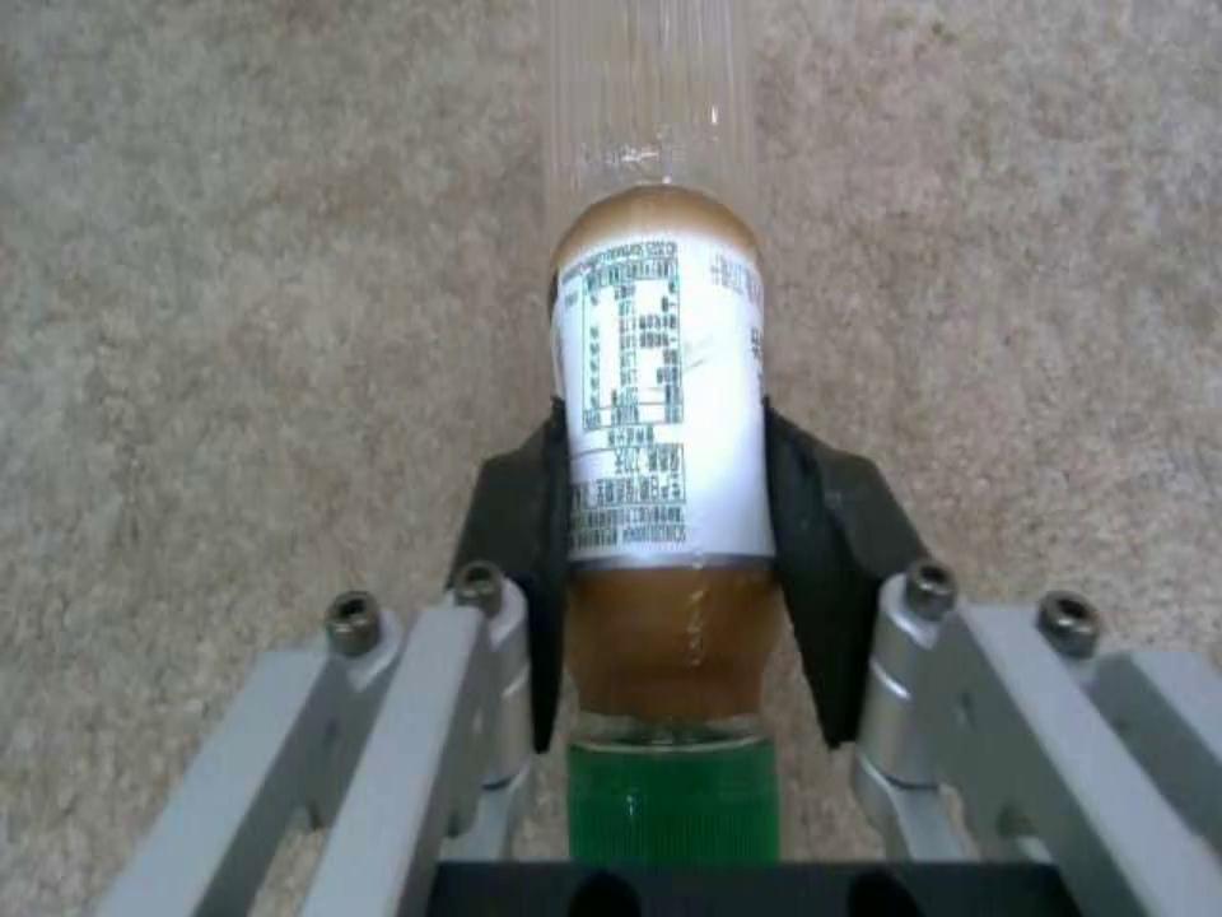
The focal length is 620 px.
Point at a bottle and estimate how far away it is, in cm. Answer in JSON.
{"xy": [672, 622], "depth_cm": 10.7}
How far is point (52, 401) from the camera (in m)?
0.171
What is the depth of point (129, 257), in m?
0.186
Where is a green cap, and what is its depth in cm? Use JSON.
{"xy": [685, 806], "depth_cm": 10.0}
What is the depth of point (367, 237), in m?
0.186
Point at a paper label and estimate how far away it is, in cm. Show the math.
Location: (660, 310)
Edge pixels: (567, 404), (761, 396)
Size in the image = sqrt((761 - 567)^2 + (404 - 396)^2) = 194 px
Real size: about 3.8 cm
Depth = focal length * real size / size in the image = 620 * 3.8 / 194 = 12.1 cm
